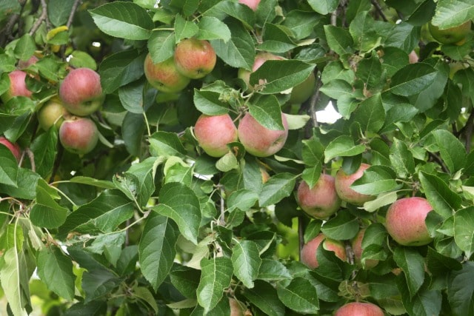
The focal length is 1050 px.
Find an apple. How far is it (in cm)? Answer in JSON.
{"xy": [261, 136], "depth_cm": 144.6}
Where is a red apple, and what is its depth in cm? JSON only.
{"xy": [81, 92], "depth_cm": 162.9}
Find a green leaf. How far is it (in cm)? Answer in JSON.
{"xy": [157, 249], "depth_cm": 134.5}
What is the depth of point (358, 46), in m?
1.51
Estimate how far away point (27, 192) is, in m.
1.46
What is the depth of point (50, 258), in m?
1.46
